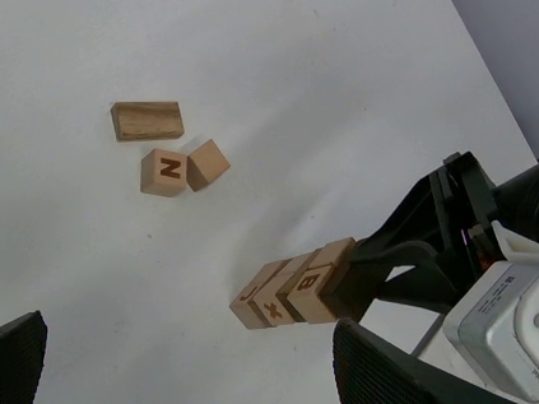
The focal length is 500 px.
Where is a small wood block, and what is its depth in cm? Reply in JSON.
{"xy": [138, 120], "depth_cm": 42.1}
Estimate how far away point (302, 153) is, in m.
0.524
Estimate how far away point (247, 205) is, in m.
0.480
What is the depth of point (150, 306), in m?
0.417
